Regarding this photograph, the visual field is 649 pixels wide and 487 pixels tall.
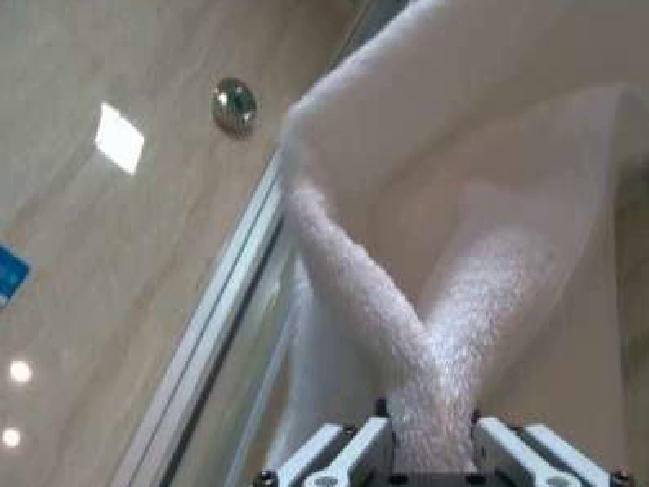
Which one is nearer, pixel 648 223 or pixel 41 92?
pixel 41 92

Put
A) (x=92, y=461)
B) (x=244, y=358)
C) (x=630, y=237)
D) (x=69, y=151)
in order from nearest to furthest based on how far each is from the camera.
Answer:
(x=244, y=358) → (x=92, y=461) → (x=69, y=151) → (x=630, y=237)

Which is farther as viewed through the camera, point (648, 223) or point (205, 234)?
point (648, 223)

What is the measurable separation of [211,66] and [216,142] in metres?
0.149

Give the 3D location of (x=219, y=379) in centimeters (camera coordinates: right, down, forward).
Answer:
(-9.9, 9.9, 53.2)

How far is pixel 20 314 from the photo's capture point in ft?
2.828

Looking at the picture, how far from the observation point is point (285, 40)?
1.329m

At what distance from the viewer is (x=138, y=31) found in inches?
45.00

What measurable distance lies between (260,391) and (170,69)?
80.3 centimetres

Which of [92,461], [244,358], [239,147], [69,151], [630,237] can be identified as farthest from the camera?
[630,237]

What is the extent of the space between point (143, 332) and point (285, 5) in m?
0.741

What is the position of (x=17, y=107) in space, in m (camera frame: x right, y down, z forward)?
(-0.517, -0.175, 0.979)

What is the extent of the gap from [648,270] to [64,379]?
1.274 meters

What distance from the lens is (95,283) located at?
92.7cm

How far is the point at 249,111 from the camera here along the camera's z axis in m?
1.179

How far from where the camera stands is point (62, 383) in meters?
0.853

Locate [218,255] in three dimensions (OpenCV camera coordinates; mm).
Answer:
(-197, 17, 1049)

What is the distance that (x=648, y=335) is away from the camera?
1160 mm

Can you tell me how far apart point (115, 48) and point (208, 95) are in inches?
7.23

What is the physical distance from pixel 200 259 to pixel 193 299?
0.209 ft

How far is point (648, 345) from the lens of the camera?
3.757 feet

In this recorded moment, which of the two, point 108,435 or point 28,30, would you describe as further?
point 28,30

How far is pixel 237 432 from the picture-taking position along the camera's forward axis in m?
0.469
